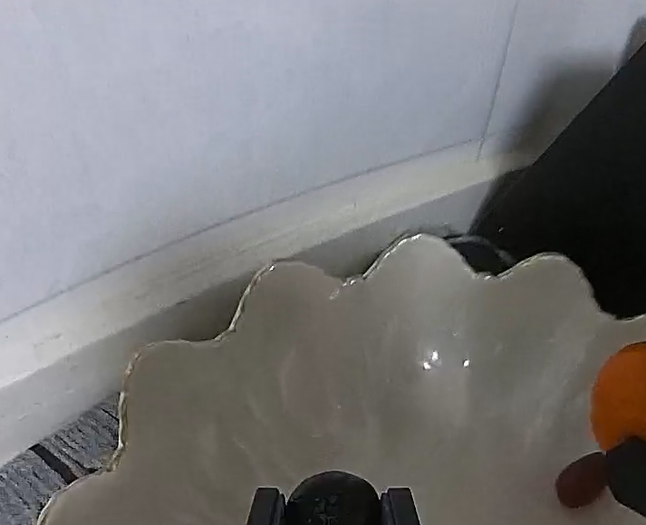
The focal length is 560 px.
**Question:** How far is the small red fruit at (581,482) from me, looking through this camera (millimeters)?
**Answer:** 207 mm

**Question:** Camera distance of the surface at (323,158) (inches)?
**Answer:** 10.2 in

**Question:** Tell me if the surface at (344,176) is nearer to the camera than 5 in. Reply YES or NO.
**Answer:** NO

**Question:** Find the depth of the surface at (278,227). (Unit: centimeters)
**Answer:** 26.4 cm

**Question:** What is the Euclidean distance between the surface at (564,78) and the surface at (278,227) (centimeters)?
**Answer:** 21.9 cm

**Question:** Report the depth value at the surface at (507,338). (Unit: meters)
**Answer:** 0.231 m

